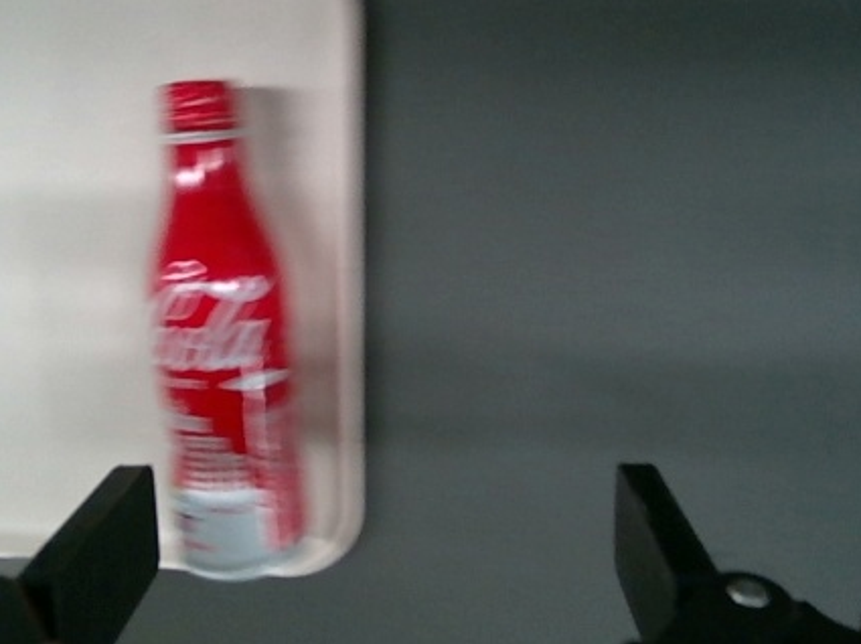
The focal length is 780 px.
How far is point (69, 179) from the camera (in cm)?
33.2
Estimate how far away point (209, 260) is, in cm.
28.6
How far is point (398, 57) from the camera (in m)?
0.317
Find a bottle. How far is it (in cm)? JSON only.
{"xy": [221, 331], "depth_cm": 28.4}
